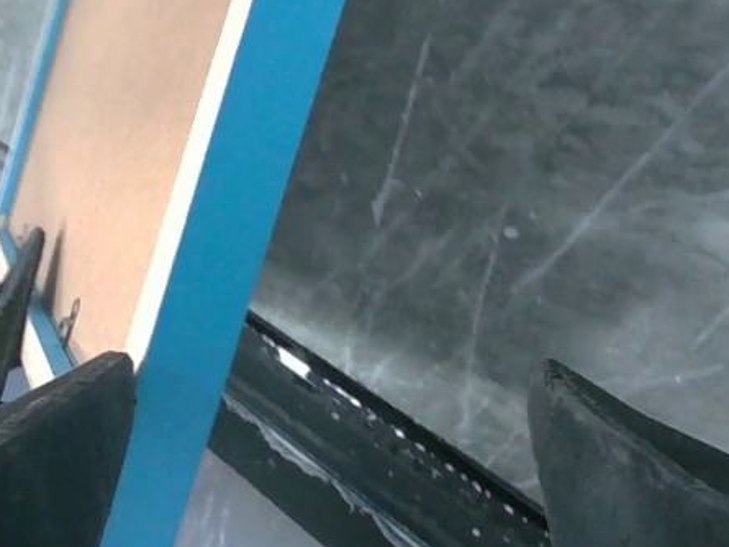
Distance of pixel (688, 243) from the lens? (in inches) About 12.9 inches.
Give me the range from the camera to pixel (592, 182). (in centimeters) 35.2 centimeters from the camera.
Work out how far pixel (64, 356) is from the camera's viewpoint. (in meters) About 0.239 meters.
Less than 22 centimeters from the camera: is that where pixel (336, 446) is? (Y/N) N
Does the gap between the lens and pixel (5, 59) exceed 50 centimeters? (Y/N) Y
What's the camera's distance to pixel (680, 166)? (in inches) Looks like 12.8 inches.
